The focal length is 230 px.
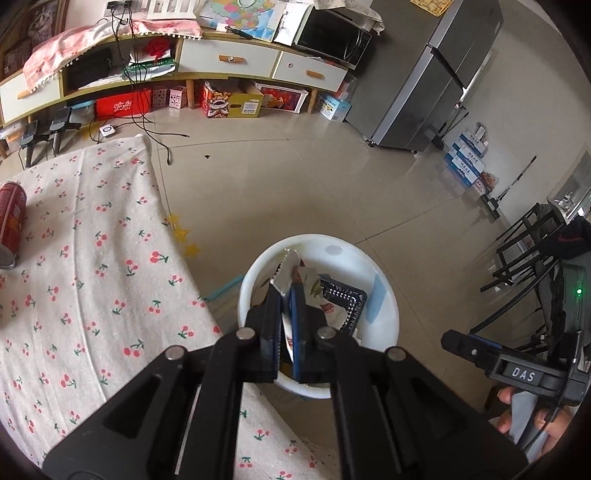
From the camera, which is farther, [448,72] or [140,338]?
[448,72]

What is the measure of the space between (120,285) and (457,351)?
0.289 m

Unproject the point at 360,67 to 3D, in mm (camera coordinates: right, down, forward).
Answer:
(497, -1093, 1161)

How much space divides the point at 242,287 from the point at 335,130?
1.341 meters

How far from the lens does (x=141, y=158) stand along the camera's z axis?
0.811 feet

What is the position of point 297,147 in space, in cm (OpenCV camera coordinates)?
(5.3, -38.9, 100.0)

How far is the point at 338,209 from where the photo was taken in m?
0.824

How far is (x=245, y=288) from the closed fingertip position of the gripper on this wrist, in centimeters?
9.2

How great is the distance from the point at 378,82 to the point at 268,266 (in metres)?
1.435

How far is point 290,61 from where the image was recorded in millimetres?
914

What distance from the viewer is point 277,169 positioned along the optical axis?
848 mm

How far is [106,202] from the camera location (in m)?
0.189

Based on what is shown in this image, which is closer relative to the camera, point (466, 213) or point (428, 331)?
point (428, 331)

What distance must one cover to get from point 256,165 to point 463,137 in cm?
288.6

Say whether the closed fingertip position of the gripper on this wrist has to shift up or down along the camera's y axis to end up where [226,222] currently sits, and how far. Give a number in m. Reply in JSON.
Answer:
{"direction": "up", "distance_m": 0.062}

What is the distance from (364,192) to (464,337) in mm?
903

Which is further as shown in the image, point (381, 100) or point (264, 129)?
point (381, 100)

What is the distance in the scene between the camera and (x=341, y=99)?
1309mm

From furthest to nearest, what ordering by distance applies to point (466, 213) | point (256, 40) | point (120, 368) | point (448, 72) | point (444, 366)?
point (466, 213) > point (448, 72) > point (256, 40) > point (444, 366) > point (120, 368)

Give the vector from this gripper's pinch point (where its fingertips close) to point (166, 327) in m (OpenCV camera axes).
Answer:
(-0.096, 0.042, 0.023)

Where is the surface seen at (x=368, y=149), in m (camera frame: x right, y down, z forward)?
(0.523, -0.525, 1.309)

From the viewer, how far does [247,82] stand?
107.0 centimetres

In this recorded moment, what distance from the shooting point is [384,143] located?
1312 millimetres

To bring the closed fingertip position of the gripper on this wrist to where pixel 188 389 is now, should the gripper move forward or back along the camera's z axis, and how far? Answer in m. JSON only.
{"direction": "back", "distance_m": 0.074}

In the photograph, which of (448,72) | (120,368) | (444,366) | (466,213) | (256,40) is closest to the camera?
(120,368)

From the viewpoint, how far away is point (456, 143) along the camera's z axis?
7.281ft

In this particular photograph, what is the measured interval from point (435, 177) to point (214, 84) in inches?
69.26
